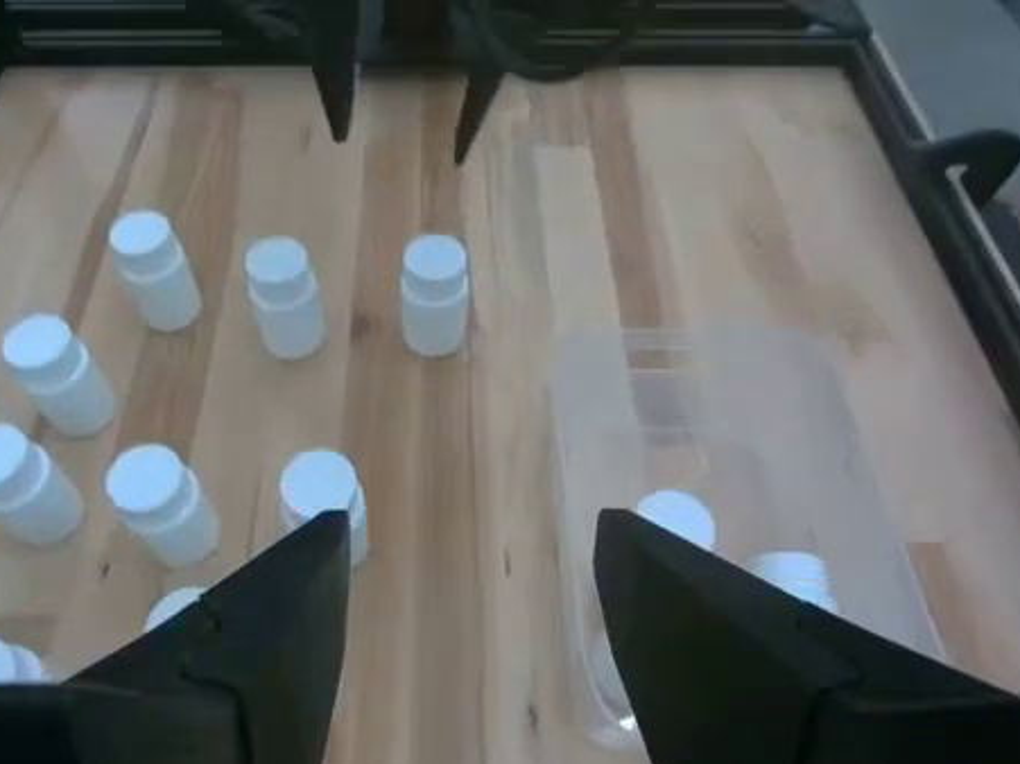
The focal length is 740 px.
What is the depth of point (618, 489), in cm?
41.3
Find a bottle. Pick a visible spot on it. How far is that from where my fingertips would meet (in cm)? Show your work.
Where the fingertips would meet: pixel (476, 536), depth: about 10.9 cm
Bottle: pixel (48, 358), depth: about 38.1 cm
Ahead = object depth - fingertip depth = 38.1 - 10.9 = 27.2 cm
Right of the fingertips: about -19.6 cm
Down from the fingertips: about -4.6 cm
Distance = sqrt(ahead^2 + right^2 + down^2) = sqrt(27.2^2 + (-19.6)^2 + (-4.6)^2) = 33.8 cm
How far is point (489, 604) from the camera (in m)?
0.38
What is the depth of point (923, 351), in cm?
46.1
